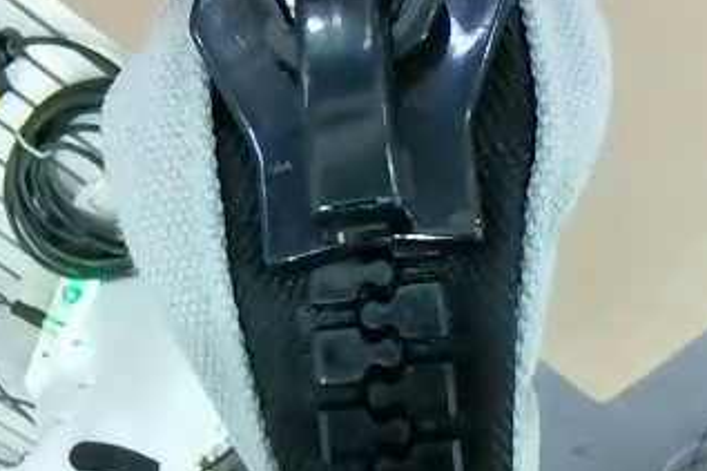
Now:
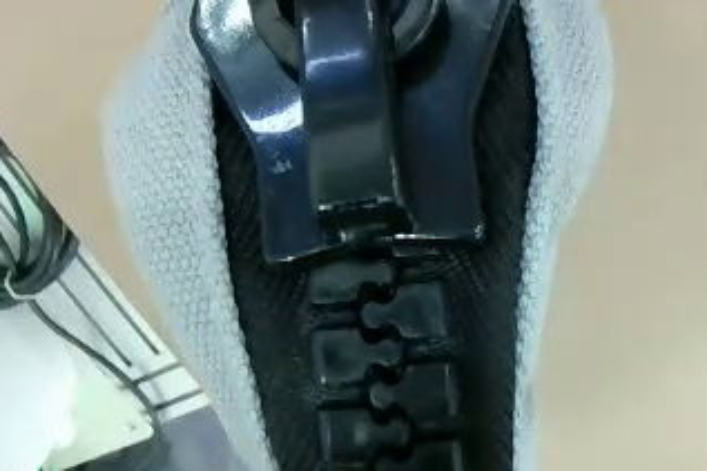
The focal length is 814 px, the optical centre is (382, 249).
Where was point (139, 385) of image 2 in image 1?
hidden
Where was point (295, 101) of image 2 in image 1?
moved
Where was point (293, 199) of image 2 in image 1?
on the gripper
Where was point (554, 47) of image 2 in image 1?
on the gripper
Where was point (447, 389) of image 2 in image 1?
on the gripper
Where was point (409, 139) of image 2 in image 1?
on the gripper
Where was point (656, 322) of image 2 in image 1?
out of view
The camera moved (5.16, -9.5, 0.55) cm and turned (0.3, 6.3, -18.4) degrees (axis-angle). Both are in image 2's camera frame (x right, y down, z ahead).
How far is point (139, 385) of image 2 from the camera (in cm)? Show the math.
Match in image 1: hidden, so can't triangulate
Depth ~ 63.4 cm
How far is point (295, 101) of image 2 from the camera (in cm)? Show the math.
Match in image 1: it moved, so can't triangulate
Depth ~ 7.6 cm
